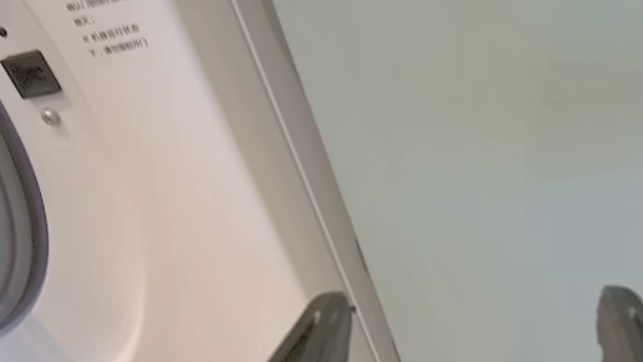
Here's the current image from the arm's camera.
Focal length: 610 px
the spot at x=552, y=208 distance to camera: 12in
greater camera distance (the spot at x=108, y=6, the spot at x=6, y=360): the spot at x=6, y=360
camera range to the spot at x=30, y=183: 15in
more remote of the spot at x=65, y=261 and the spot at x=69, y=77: the spot at x=65, y=261
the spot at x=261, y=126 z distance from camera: 12in
